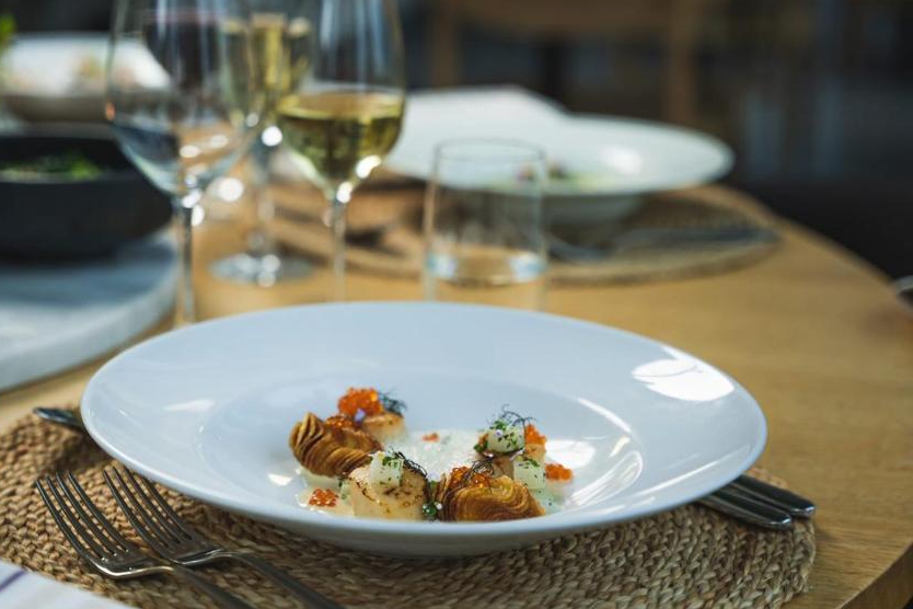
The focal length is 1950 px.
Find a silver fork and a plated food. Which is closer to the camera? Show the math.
Silver fork: pixel (142, 564), depth ≈ 79.8 cm
Plated food: pixel (445, 377), depth ≈ 95.4 cm
Depths: 79.8 < 95.4
Answer: silver fork
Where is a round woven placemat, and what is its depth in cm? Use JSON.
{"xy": [424, 604], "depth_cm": 78.6}
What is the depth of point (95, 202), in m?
1.171
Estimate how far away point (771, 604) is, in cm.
80.2
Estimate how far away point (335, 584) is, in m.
0.800
